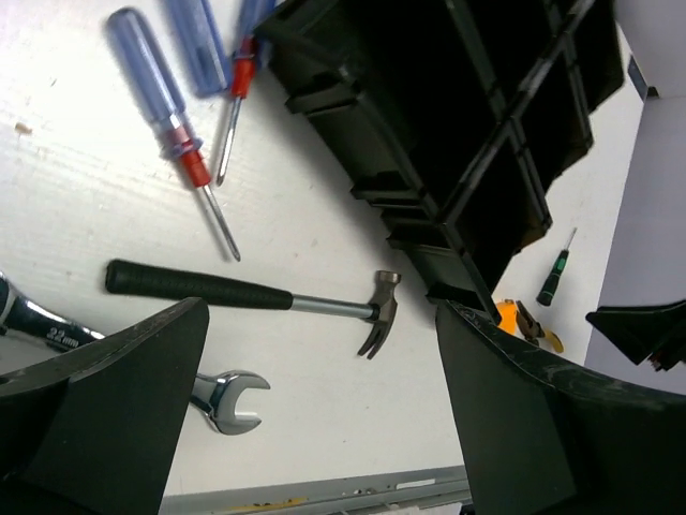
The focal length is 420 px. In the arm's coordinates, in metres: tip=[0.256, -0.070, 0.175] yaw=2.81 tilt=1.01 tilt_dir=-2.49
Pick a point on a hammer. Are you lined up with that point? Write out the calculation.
Hammer: pixel (130, 278)
Going straight down, the gripper lands at: (168, 269)
Offset right in the picture ≈ -0.023 m
Offset up in the picture ≈ -0.004 m
Picture right, in the arm's axes = (cos(yaw), sin(yaw)) = (cos(2.81), sin(2.81)) = (-0.946, 0.326)
Picture up, in the arm's axes = (-sin(yaw), cos(yaw)) = (-0.326, -0.946)
Move = offset right * picture right + offset up * picture up = -0.023 * (-0.946, 0.326) + (-0.004) * (-0.326, -0.946) = (0.023, -0.004) m
New position = tip + move = (0.256, -0.070) + (0.023, -0.004) = (0.279, -0.074) m
Length of the move = sqrt(0.023^2 + (-0.004)^2) = 0.023 m
Lined up (within 0.02 m)? 0.023 >= 0.02, so no
